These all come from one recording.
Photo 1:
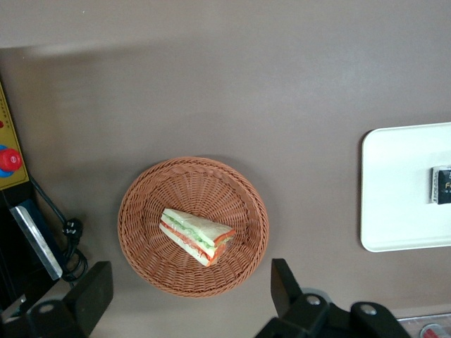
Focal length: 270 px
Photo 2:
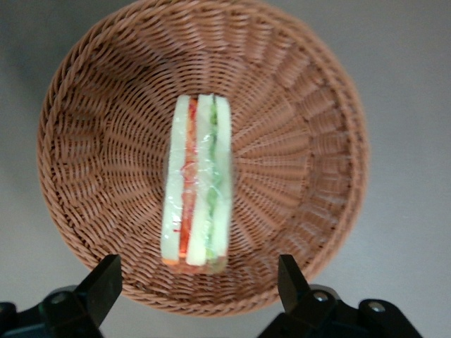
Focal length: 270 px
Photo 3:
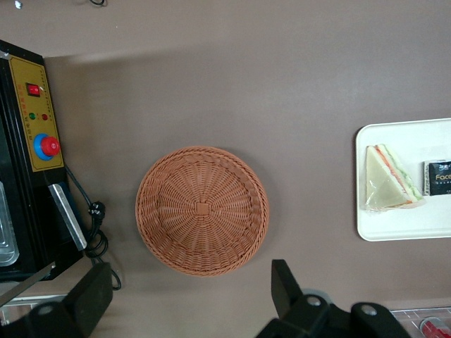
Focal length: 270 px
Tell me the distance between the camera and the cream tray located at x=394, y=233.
62.6 cm

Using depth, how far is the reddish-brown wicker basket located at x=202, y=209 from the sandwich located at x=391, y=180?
41.3 cm

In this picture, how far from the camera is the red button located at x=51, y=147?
57.3 cm

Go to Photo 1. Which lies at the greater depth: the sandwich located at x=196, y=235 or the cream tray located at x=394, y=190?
the cream tray

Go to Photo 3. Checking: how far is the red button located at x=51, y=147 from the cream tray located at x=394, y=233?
78.4 cm

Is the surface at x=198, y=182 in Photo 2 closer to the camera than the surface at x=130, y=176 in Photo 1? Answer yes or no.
yes

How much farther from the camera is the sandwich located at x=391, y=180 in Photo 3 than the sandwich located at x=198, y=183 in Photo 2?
34.6 cm

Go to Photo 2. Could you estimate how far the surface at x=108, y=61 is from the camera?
24.2 cm

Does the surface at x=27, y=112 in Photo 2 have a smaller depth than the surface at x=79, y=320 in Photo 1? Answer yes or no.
no

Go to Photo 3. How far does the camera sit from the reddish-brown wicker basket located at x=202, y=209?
63.8 cm

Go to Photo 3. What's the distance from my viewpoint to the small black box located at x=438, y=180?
57.5 cm

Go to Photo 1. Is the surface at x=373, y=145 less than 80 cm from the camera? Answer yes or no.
yes

